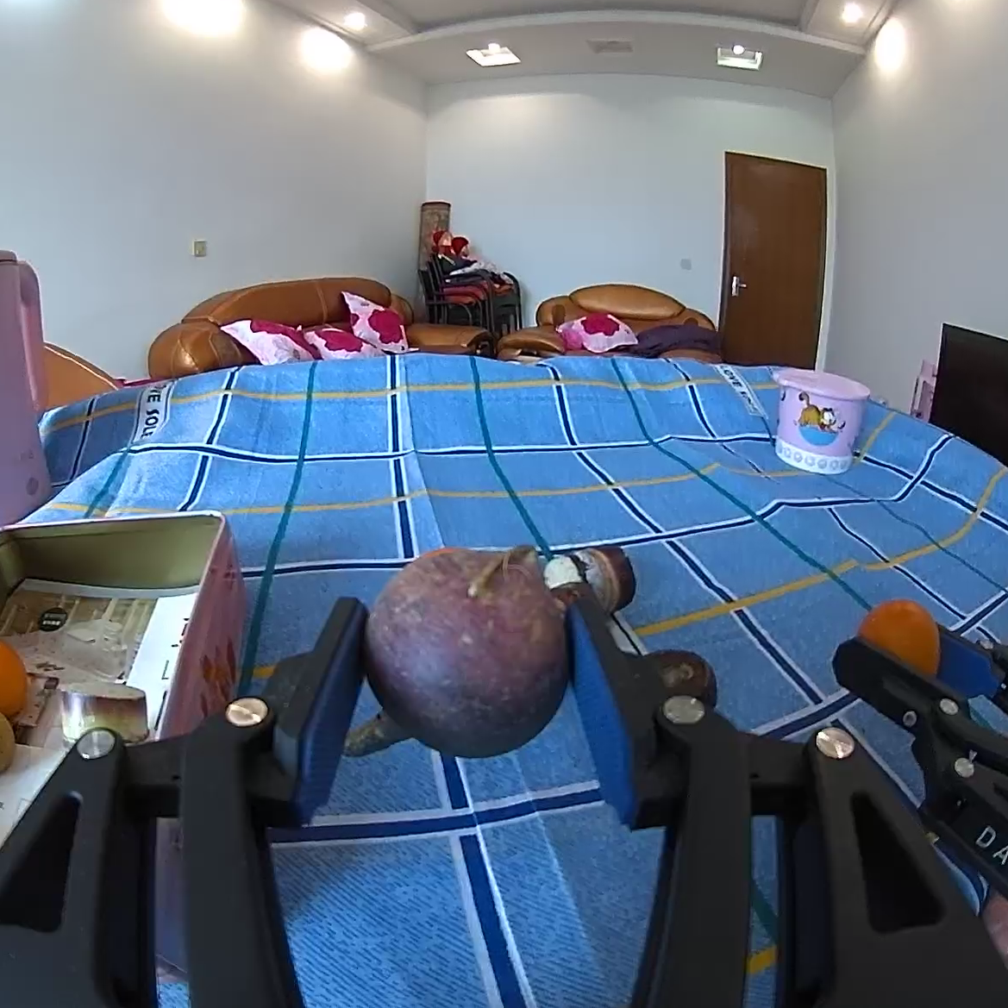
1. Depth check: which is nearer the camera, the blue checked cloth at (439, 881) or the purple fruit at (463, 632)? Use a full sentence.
Out of the blue checked cloth at (439, 881) and the purple fruit at (463, 632), closest to the camera is the purple fruit.
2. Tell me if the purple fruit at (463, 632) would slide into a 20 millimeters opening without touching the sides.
No
